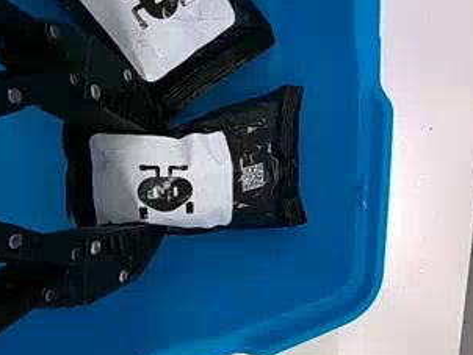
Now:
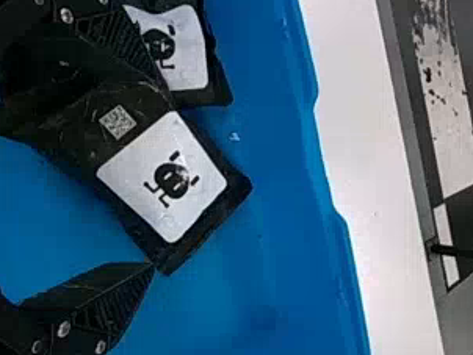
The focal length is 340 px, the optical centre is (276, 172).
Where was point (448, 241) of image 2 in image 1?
out of view
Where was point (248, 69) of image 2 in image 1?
out of view
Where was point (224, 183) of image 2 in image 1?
[236, 19]
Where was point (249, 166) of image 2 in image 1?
[279, 16]
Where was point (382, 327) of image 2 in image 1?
[403, 258]
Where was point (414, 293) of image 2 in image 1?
[451, 231]
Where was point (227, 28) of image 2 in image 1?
out of view
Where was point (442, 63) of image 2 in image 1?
out of view
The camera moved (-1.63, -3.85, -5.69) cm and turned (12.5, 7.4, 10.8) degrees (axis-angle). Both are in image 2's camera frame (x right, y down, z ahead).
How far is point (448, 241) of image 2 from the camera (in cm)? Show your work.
Same point in image 1: out of view, so can't triangulate
Estimated depth: about 172.2 cm
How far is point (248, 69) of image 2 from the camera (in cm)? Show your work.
Same point in image 1: out of view, so can't triangulate
Estimated depth: about 24.7 cm
